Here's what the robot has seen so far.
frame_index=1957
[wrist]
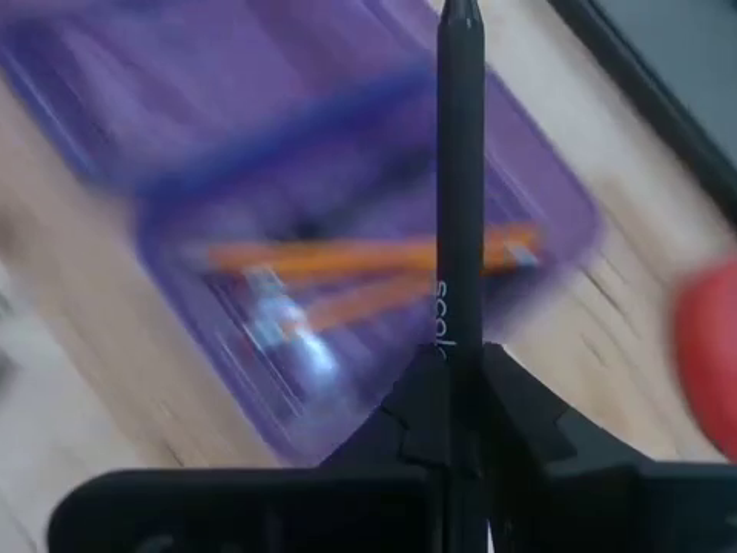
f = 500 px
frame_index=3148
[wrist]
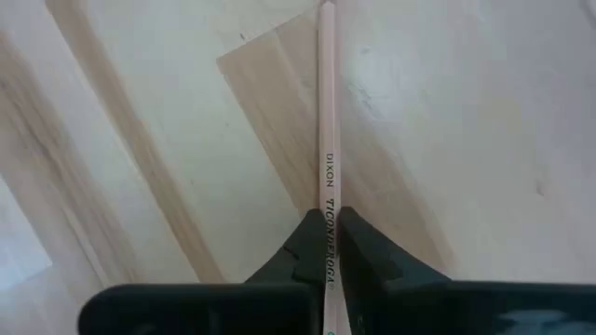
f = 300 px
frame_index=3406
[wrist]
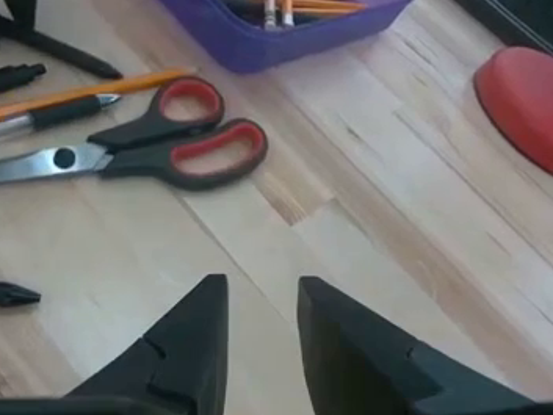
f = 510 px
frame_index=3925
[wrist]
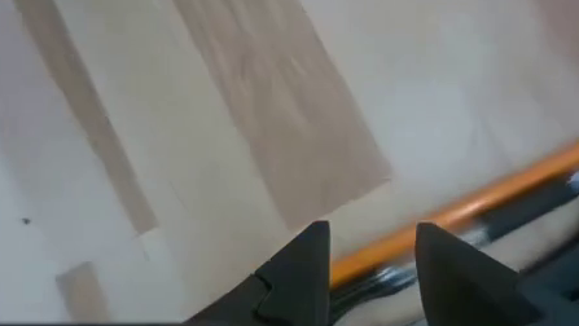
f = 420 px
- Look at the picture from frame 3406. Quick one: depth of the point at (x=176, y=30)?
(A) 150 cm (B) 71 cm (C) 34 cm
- C
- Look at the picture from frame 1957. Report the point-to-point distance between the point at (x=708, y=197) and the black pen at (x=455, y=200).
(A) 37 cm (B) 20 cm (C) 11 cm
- A
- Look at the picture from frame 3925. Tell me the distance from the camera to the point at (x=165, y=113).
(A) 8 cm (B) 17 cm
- B
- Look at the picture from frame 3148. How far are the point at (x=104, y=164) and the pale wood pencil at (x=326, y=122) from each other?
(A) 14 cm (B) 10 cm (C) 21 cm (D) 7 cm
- D
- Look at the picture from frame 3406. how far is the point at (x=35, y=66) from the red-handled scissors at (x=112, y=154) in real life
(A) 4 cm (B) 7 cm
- B
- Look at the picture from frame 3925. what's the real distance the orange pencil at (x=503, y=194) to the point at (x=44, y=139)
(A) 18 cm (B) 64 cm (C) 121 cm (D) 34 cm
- A
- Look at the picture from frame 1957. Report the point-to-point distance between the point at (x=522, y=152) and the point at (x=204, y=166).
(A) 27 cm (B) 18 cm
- B
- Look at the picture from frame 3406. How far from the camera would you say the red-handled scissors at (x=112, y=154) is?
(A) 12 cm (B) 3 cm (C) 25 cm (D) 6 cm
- C
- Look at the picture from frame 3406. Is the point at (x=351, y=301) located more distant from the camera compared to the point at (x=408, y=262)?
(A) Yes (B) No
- B
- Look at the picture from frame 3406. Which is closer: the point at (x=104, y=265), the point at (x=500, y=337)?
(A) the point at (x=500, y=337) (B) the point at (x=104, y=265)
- B
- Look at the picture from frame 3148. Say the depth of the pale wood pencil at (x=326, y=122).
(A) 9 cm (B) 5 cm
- A
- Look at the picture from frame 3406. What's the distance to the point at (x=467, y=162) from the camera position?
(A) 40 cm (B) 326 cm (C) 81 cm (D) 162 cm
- A
